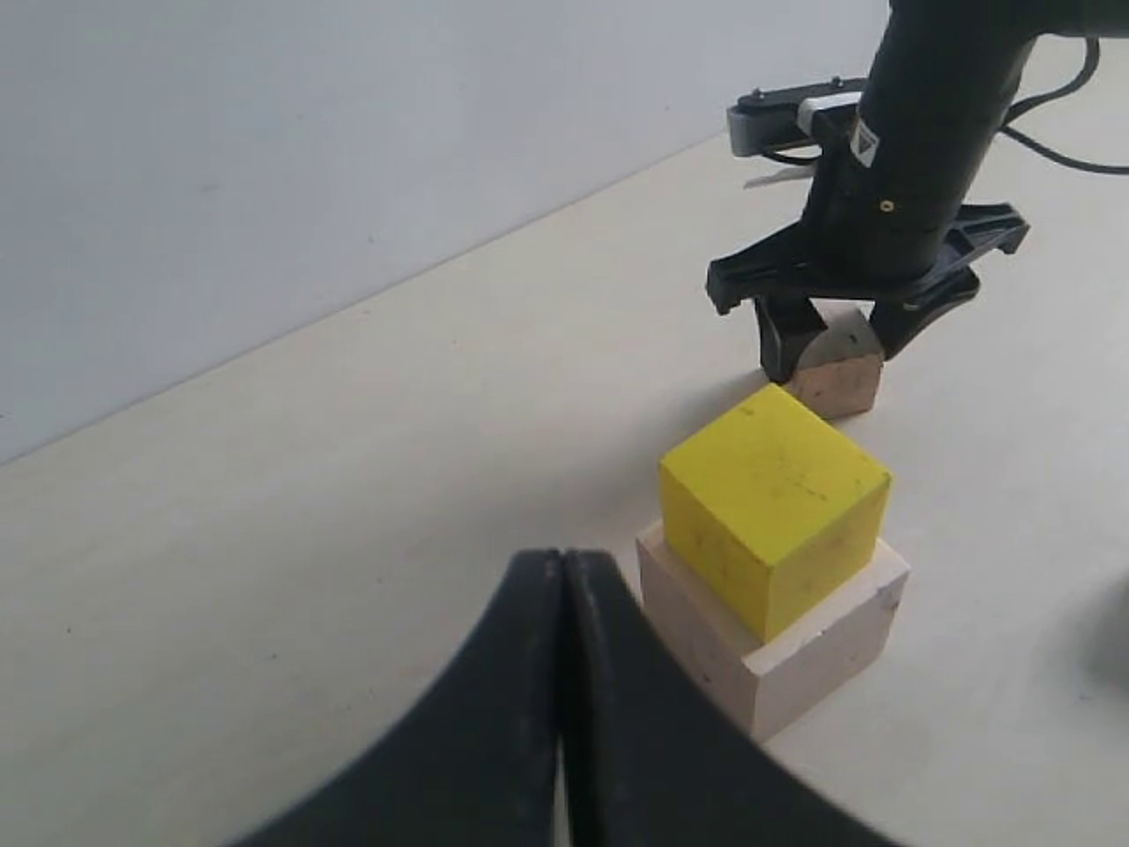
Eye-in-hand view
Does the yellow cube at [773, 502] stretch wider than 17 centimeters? nope
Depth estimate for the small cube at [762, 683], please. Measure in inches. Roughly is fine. approximately 13 inches
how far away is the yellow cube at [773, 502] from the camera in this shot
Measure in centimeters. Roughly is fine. approximately 31 centimeters
